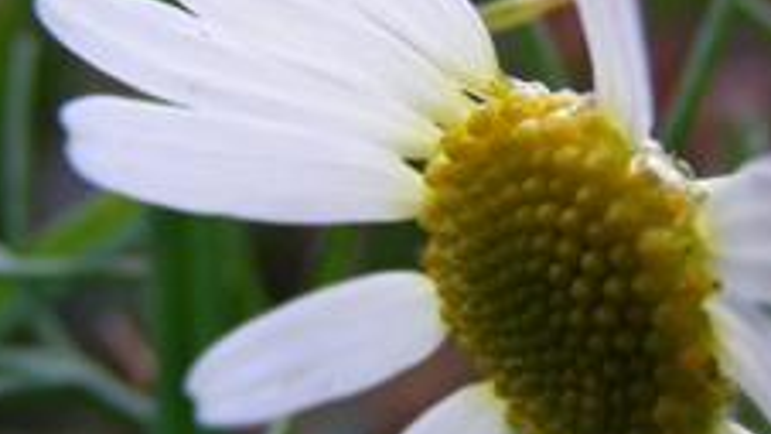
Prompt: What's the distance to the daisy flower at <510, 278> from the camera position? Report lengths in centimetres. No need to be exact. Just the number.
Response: 8

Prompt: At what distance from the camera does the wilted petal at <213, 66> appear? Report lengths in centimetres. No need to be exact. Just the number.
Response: 8

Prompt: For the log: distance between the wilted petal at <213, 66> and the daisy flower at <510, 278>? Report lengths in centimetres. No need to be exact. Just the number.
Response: 1

